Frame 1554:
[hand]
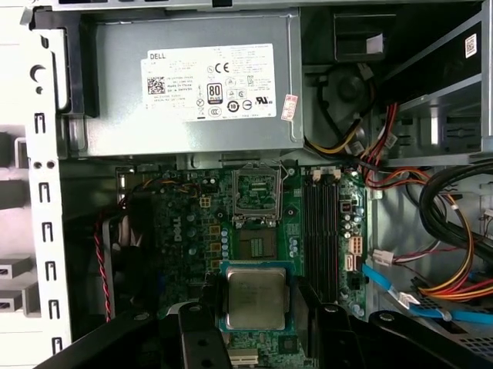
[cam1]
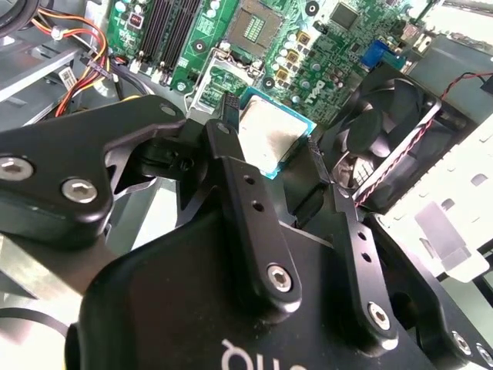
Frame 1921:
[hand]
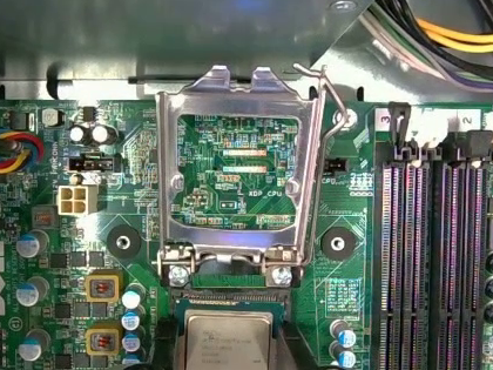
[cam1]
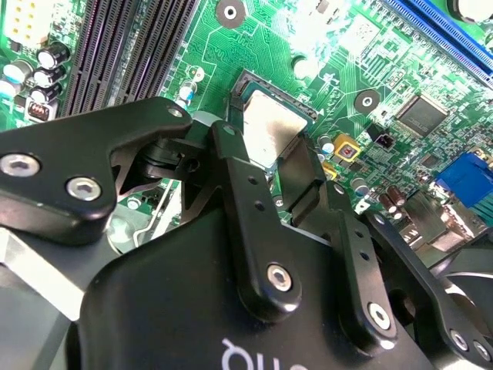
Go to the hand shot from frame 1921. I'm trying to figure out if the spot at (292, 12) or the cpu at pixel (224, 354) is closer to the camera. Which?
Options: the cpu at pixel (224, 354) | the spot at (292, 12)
the spot at (292, 12)
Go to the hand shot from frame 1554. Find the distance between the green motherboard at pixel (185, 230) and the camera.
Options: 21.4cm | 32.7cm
32.7cm
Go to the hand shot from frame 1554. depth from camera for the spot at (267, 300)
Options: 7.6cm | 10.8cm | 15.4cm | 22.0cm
15.4cm
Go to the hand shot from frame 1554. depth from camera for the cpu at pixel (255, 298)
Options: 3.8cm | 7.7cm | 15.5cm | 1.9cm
15.5cm
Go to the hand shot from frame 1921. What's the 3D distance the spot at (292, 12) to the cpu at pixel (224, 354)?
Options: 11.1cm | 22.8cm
11.1cm
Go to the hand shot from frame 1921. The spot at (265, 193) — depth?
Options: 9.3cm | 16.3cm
16.3cm
